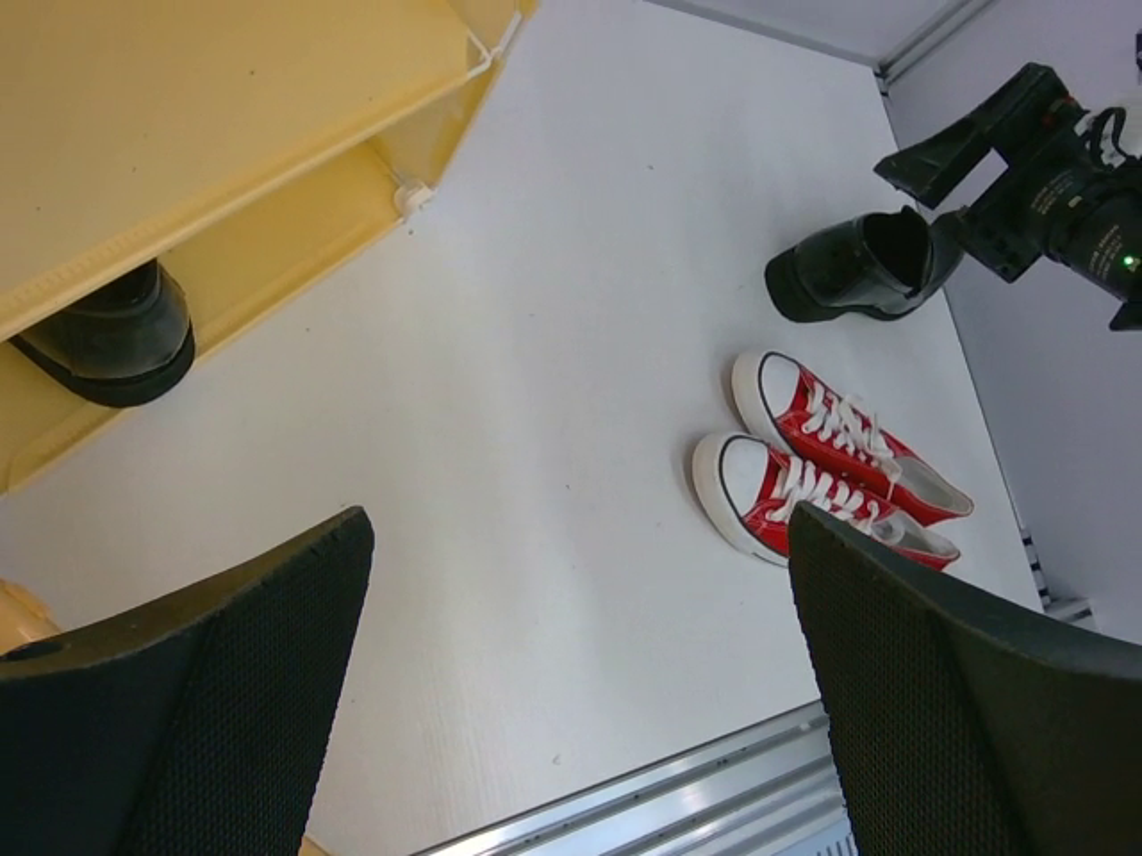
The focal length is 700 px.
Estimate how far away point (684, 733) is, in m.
0.52
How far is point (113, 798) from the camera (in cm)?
7.5
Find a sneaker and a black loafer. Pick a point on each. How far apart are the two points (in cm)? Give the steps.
Sneaker: at (787, 405), depth ≈ 60.0 cm
Black loafer: at (120, 346), depth ≈ 34.1 cm
Gap across the image ≈ 40.6 cm
Depth gap = 60.0 − 34.1 = 25.9 cm
Total distance = √(gap across the image² + depth gap²) = √(40.6² + 25.9²) = 48.2 cm
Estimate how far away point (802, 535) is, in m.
0.14
